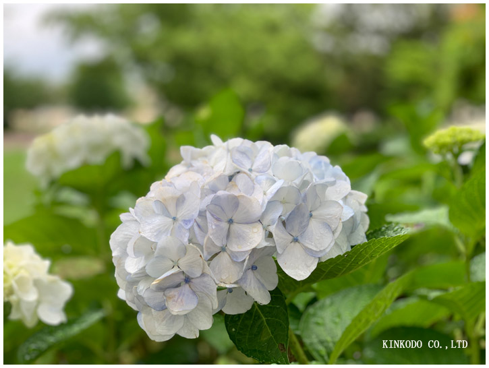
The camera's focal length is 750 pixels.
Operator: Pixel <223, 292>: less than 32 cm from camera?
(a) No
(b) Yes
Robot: a
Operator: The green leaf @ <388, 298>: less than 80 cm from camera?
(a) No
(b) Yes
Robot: b
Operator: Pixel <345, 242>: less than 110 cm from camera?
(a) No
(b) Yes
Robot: b
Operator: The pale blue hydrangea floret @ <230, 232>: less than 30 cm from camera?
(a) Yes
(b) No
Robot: b
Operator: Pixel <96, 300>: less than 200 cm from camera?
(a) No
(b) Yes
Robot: b
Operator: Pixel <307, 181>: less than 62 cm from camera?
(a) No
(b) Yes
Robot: b
